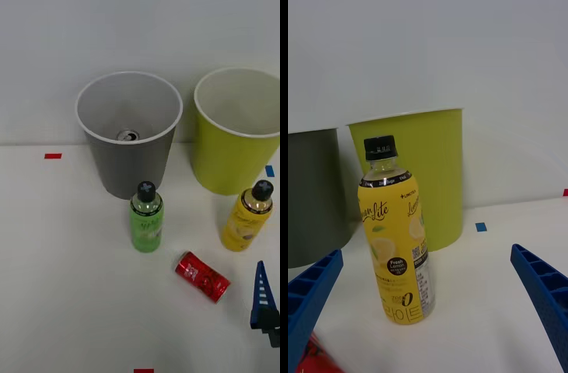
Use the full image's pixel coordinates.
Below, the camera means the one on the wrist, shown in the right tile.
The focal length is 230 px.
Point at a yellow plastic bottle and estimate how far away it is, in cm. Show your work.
Location: (399, 250)
Endpoints: (365, 235), (424, 226)
Span in pixels = √((424 − 365)² + (235 − 226)²) = 60 px
Physical span ≈ 6.0 cm
Depth = focal length × physical span ÷ span in pixels = 230 × 6.0 ÷ 60 = 23.0 cm
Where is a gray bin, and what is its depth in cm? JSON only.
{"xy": [314, 198], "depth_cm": 39.3}
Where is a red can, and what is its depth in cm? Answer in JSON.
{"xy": [314, 355], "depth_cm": 18.0}
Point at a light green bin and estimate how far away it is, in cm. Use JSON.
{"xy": [437, 175], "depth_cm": 35.6}
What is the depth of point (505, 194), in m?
0.55
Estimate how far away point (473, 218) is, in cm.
49.9
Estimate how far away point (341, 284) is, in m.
0.34
